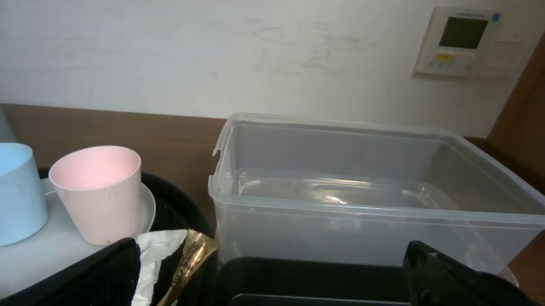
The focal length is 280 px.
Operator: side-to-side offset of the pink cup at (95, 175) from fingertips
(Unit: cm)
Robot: left 18.7cm
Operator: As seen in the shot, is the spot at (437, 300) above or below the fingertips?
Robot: below
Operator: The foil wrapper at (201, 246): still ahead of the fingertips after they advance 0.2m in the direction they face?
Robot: no
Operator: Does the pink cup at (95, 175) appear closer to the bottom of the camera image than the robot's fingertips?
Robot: no
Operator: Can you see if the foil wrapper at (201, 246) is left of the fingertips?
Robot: yes
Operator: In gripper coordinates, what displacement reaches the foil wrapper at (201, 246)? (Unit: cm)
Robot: left 6.3cm, then down 11.0cm, then forward 11.9cm
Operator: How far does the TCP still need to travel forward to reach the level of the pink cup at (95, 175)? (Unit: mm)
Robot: ~182mm
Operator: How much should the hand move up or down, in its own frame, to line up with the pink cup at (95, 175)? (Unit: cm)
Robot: down 7.3cm
